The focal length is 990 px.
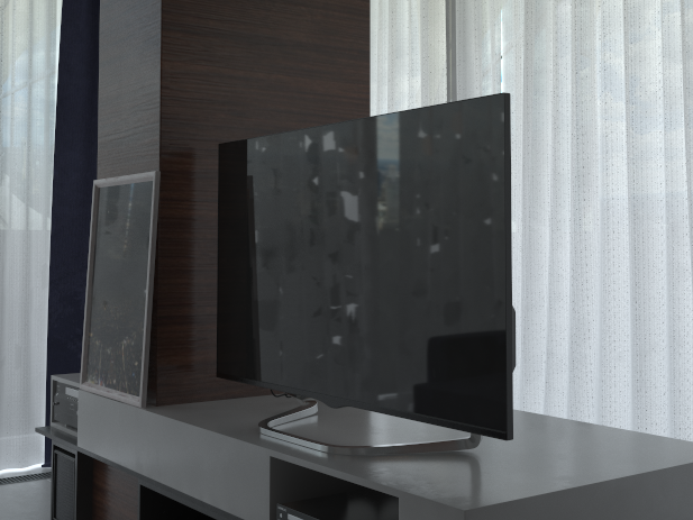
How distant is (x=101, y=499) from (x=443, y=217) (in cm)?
179

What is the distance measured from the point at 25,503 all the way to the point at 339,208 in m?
2.14

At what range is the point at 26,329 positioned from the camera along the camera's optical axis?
4.46 m

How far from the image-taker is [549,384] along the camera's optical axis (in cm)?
372

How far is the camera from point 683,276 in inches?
128

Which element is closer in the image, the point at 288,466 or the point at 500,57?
the point at 288,466

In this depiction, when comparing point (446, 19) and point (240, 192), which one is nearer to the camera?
point (240, 192)

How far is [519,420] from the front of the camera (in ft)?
8.98

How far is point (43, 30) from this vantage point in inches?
177

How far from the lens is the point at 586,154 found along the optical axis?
11.7 ft

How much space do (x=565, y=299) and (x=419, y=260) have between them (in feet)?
5.32

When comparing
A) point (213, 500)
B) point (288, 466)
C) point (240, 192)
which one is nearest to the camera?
point (288, 466)

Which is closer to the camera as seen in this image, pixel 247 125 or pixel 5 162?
pixel 247 125

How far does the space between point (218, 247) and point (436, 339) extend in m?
1.03

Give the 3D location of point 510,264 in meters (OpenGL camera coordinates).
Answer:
(0.33, -0.01, -2.01)

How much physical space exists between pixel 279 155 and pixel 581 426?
1.09 meters

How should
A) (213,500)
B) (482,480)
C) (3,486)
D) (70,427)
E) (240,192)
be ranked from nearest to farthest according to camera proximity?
(482,480) → (213,500) → (240,192) → (70,427) → (3,486)

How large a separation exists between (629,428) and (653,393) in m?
0.19

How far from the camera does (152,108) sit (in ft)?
9.97

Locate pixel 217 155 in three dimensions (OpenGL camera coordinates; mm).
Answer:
(-405, 329, -3107)

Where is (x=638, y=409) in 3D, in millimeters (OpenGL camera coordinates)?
(986, -502, -3366)

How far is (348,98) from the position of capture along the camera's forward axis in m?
3.40

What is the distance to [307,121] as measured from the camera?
3.30 m
